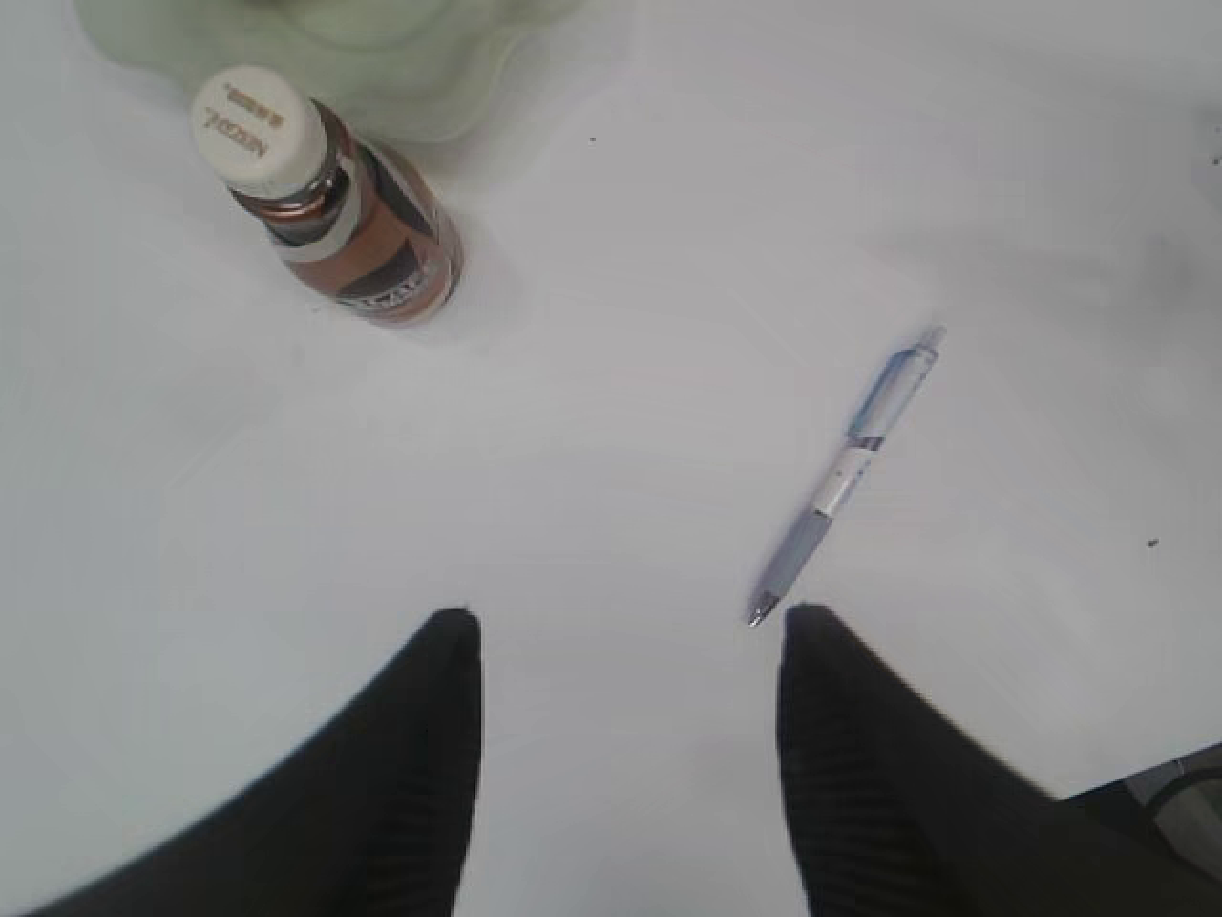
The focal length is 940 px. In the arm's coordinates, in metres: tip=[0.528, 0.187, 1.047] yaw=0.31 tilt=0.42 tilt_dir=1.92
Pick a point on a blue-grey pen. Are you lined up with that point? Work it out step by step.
Blue-grey pen: pixel (905, 371)
Spot straight below the gripper: (632, 538)
Gap right in the image ≈ 0.115 m
Gap up in the image ≈ 0.073 m
Image right, in the arm's axes = (cos(yaw), sin(yaw)) = (cos(0.31), sin(0.31)) = (0.952, 0.305)
Image up, in the arm's axes = (-sin(yaw), cos(yaw)) = (-0.305, 0.952)
Move = gap right × image right + gap up × image up = 0.115 × (0.952, 0.305) + 0.073 × (-0.305, 0.952) = (0.087, 0.105) m
Goal = tip + move = (0.528, 0.187) + (0.087, 0.105) = (0.615, 0.292) m
Distance to move = √(0.087² + 0.105²) = 0.136 m
Lined up (within 0.02 m)? 0.136 ≥ 0.02, so no
